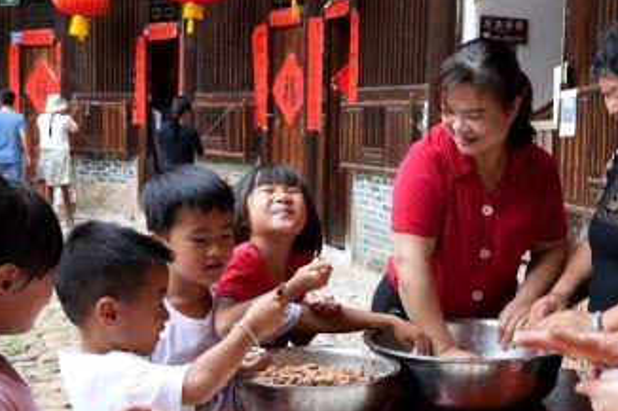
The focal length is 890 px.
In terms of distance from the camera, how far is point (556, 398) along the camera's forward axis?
7.11ft

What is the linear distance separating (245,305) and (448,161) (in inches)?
29.8

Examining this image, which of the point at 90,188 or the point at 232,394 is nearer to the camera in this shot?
the point at 232,394

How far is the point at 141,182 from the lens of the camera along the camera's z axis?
14.4 metres

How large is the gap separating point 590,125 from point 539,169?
2827 mm

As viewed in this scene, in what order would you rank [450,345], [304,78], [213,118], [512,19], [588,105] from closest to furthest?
1. [450,345]
2. [588,105]
3. [512,19]
4. [304,78]
5. [213,118]

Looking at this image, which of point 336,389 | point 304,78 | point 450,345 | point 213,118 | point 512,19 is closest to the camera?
point 336,389

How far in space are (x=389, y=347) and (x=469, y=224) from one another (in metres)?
0.53

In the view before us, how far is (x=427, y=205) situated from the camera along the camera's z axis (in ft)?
8.47

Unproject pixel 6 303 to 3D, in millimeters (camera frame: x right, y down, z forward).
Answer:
(-530, 176, 1652)

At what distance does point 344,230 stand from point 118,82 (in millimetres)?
5685

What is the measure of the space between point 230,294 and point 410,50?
6.33m

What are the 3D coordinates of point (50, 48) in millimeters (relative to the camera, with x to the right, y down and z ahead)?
(-4211, -2588, 15346)

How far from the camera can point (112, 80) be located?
1456 cm

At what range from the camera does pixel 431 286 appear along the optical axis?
8.28 ft

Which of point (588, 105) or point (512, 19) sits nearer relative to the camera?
point (588, 105)

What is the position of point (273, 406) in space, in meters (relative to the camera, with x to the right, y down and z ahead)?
(-0.07, 0.42, 1.89)

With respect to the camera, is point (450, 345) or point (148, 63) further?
point (148, 63)

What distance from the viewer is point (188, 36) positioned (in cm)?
1320

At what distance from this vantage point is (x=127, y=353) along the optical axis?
1.89 m

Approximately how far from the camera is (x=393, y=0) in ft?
28.6

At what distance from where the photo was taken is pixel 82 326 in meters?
1.90

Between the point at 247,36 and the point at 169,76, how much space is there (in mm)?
3686
